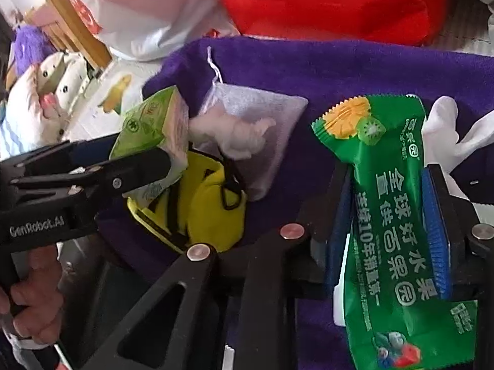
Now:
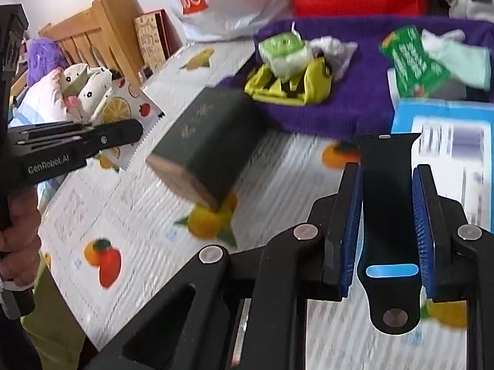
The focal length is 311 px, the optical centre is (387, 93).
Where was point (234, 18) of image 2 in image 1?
[140, 37]
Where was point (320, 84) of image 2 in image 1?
[221, 228]
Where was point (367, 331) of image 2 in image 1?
out of view
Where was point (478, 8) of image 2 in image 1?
out of view
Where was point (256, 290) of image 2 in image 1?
on the gripper
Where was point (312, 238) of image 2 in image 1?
on the gripper
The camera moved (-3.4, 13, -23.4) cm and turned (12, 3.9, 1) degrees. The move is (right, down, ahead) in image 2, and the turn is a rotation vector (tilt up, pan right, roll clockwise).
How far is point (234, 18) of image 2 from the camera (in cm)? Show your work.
Match in image 1: (140, 37)
Lens distortion: too large to triangulate
Estimated depth ≈ 49.1 cm
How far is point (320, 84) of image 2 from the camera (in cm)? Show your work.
Match in image 1: (221, 228)
Lens distortion: too large to triangulate
Estimated depth ≈ 36.8 cm
